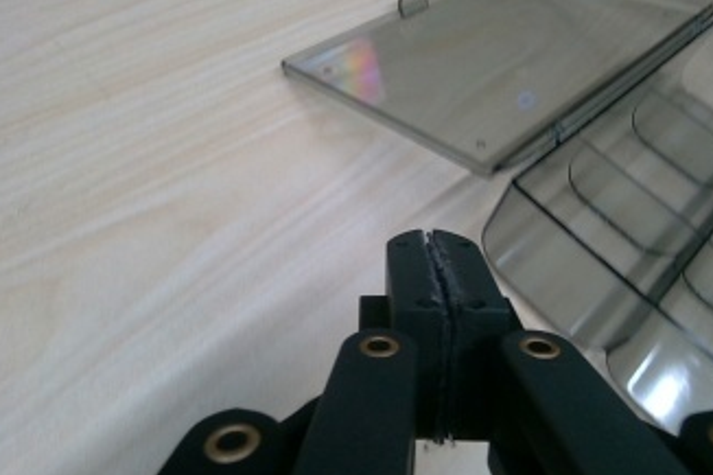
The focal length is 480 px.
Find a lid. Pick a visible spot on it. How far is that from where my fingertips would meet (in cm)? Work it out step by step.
Where the fingertips would meet: at (427, 272), depth ≈ 11.4 cm
Lid: at (484, 71), depth ≈ 25.1 cm
Ahead = object depth - fingertip depth = 25.1 - 11.4 = 13.7 cm
Right of the fingertips ≈ 4.2 cm
Down from the fingertips ≈ -9.8 cm
Straight-line distance = √(ahead² + right² + down²) = √(13.7² + 4.2² + (-9.8)²) = 17.4 cm
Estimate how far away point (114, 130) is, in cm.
19.5
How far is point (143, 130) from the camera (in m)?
0.20
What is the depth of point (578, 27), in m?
0.29
